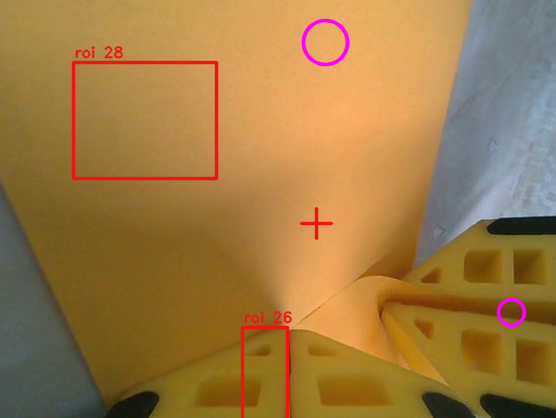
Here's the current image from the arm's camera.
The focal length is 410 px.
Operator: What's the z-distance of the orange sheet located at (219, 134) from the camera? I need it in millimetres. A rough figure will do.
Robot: 64 mm
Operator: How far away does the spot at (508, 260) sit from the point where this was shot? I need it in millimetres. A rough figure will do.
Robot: 115 mm
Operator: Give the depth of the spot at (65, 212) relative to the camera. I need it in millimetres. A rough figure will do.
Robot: 51 mm
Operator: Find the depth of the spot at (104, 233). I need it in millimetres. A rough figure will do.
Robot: 55 mm
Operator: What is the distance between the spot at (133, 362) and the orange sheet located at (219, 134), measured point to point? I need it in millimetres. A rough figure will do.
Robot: 39 mm
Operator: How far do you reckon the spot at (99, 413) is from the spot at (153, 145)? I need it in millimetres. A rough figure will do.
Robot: 42 mm
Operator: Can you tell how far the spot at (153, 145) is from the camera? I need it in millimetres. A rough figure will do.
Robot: 56 mm
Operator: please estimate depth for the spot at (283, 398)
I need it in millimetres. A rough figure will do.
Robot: 65 mm
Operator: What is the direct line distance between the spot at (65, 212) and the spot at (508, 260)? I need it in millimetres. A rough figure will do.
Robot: 113 mm
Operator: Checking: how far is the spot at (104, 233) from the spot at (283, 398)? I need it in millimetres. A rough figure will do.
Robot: 37 mm
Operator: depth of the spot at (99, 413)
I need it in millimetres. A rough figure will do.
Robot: 64 mm
